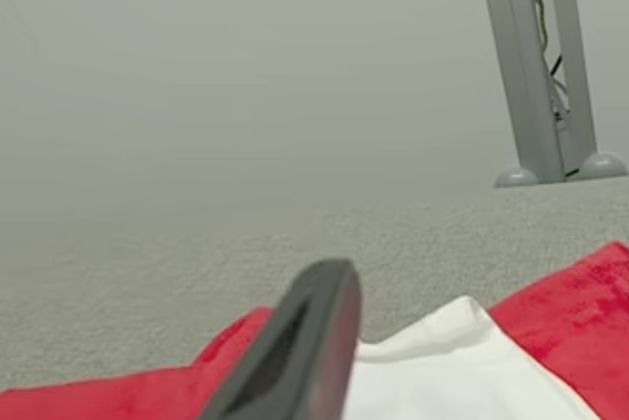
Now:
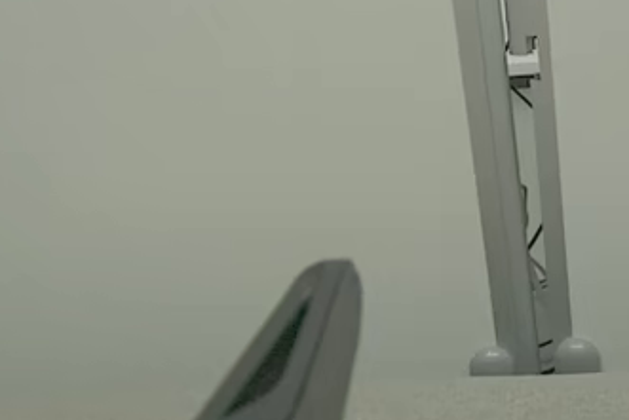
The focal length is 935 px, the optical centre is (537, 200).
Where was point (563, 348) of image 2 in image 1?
[588, 166]
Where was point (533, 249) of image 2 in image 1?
[554, 75]
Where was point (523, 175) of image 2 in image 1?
out of view
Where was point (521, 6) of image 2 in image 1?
out of view
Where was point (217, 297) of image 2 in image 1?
[230, 134]
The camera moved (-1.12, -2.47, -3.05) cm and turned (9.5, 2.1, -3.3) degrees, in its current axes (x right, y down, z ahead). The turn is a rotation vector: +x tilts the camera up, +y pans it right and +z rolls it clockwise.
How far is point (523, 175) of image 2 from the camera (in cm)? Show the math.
Match in image 1: out of view, so can't triangulate
Estimated depth ~ 74.5 cm
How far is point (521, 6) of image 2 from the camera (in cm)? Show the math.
Match in image 1: out of view, so can't triangulate
Estimated depth ~ 70.6 cm
